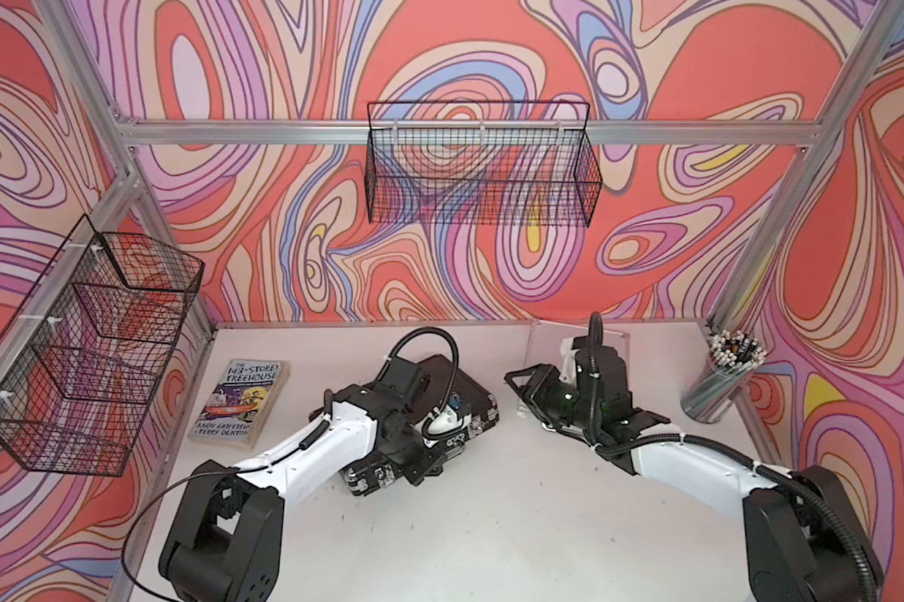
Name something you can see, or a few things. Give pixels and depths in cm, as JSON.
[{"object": "black poker set case", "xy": [458, 406], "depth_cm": 80.8}, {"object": "treehouse paperback book", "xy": [243, 399], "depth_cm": 105.4}, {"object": "silver pencil cup", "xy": [733, 356], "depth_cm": 92.9}]
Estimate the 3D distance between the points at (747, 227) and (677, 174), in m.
0.207
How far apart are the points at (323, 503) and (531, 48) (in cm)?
83.0
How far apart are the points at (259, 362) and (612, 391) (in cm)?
72.5
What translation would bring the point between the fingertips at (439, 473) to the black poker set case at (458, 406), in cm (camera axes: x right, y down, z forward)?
2.9, -11.5, -8.2
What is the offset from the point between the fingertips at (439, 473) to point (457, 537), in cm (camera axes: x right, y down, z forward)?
3.0, 11.3, 2.2
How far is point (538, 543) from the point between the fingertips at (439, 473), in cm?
20.9
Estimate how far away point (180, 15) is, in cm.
78.8
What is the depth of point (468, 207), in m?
1.049
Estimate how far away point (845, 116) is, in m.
0.877
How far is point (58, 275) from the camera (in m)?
0.759
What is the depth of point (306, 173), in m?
0.984
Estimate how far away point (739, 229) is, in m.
1.082
